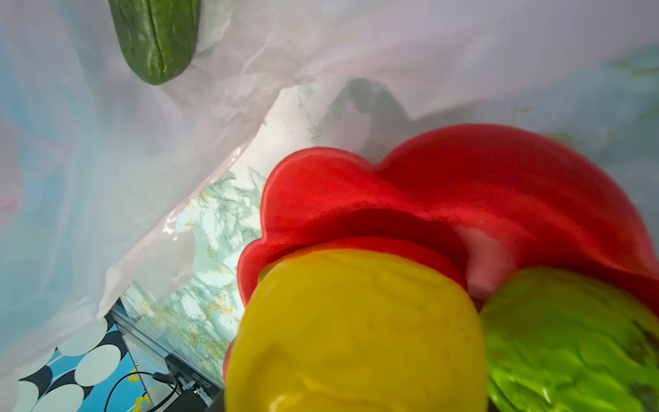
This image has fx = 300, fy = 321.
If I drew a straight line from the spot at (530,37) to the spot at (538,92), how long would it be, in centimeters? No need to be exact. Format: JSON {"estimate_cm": 2}
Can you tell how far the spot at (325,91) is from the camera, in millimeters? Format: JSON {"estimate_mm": 170}
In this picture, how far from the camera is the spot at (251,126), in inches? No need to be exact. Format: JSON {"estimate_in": 8}
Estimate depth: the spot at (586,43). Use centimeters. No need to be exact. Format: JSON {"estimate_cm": 11}
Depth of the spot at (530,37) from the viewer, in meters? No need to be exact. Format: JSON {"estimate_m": 0.11}
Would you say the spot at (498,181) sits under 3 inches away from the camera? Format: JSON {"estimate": false}
